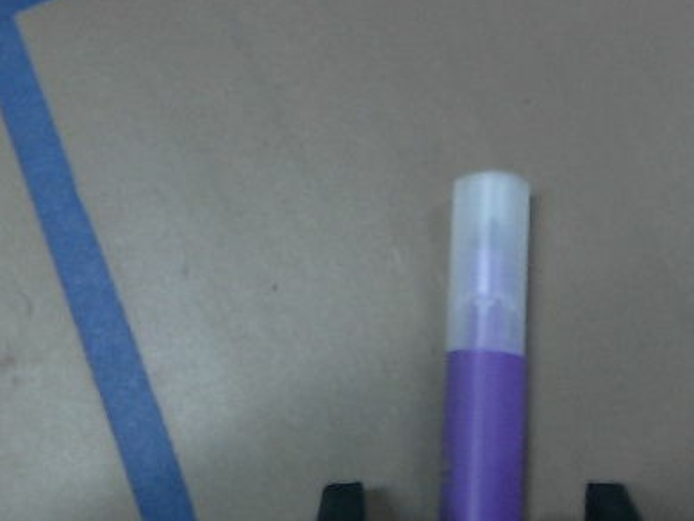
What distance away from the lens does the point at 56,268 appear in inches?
7.18

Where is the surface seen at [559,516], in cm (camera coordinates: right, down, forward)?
(4.1, 5.0, 15.9)

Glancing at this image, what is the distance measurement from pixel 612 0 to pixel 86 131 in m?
0.12

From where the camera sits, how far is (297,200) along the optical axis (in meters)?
0.18

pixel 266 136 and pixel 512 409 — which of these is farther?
pixel 266 136

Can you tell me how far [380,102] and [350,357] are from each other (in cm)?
5.6

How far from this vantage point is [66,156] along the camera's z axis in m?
0.19

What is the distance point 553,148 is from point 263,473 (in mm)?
90

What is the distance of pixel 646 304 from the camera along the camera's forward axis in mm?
166

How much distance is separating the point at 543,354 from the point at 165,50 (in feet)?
0.35

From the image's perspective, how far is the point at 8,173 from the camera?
188mm

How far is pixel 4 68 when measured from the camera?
194 mm

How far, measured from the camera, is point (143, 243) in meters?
0.18

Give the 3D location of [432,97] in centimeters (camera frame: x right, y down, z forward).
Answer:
(1.9, -3.6, 18.1)

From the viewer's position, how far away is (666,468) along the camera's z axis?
0.521 feet

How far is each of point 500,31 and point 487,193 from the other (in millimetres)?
42

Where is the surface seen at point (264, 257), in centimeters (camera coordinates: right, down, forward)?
(-1.7, -0.1, 17.7)

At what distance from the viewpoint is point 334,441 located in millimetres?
168

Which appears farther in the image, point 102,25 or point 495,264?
point 102,25
